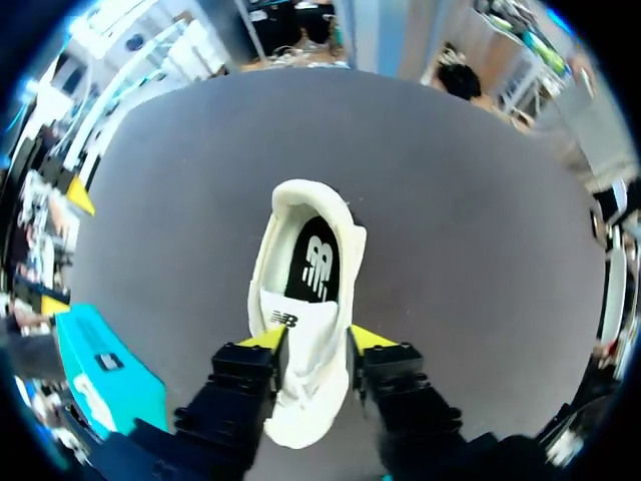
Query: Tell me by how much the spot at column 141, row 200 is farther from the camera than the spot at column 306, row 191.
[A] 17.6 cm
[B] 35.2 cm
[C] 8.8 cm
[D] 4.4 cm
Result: [A] 17.6 cm
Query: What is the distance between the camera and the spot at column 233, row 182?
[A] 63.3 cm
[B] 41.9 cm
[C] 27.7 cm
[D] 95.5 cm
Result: [C] 27.7 cm
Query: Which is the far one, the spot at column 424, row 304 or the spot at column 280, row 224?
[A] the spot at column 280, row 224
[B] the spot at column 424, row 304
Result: [B] the spot at column 424, row 304
